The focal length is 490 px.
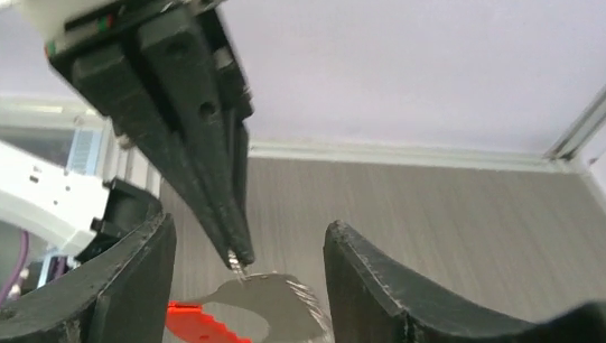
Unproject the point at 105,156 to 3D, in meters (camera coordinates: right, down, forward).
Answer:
(-0.277, -0.021, 0.656)

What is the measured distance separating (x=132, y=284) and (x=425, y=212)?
0.664 meters

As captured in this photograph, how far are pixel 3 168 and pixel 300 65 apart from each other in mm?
445

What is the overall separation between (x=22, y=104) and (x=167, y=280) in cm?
66.9

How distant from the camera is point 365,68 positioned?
0.742 m

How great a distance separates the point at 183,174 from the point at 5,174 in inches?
10.06

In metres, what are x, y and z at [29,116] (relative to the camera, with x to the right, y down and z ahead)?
(-0.400, -0.081, 0.672)

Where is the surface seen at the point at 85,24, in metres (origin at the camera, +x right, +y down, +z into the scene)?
(-0.086, -0.058, 0.183)

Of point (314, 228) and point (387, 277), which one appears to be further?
point (314, 228)

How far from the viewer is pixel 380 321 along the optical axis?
85 millimetres

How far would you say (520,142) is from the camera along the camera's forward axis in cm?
91.3

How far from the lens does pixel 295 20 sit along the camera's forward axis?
665 millimetres

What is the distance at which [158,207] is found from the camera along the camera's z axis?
0.478 metres

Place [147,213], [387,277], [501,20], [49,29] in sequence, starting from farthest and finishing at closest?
1. [501,20]
2. [147,213]
3. [49,29]
4. [387,277]

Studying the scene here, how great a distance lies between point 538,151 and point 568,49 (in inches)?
8.53

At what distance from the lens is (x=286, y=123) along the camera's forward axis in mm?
800

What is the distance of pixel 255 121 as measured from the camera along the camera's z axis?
786 millimetres

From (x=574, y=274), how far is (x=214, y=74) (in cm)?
67.4

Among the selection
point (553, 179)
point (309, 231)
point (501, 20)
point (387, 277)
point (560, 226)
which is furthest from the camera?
point (553, 179)

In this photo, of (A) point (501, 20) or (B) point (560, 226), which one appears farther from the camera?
(B) point (560, 226)

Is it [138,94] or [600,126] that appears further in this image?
[600,126]

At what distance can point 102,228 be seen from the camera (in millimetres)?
421

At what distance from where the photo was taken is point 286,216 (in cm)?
66.4
